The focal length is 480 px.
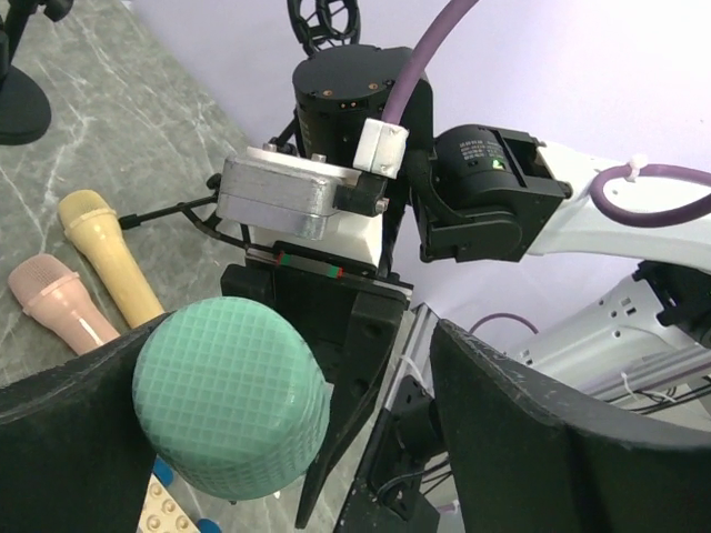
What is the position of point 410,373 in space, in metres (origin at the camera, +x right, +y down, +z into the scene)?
(0.079, 0.156, 0.703)

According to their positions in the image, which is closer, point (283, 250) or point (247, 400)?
point (247, 400)

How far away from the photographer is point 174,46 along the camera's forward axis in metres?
0.78

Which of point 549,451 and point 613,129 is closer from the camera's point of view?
point 549,451

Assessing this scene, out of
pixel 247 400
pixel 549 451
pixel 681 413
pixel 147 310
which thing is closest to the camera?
pixel 549 451

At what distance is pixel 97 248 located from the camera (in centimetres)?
42.5

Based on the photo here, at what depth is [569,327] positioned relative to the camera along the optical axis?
45.7 centimetres

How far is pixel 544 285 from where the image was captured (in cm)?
78.1

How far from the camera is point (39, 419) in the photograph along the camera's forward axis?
71 millimetres

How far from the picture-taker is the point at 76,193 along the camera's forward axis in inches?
16.97

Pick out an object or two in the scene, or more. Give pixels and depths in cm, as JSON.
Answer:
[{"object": "table", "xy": [132, 122], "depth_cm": 60.0}]

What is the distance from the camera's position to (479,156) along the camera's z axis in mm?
287

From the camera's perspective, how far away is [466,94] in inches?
26.97

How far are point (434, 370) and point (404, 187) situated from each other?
0.542ft

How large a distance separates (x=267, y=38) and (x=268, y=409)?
0.75 meters

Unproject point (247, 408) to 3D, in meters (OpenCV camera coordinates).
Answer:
(-0.022, 0.028, 0.094)

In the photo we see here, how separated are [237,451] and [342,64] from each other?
201 millimetres

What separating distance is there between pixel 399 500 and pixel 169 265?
0.37m
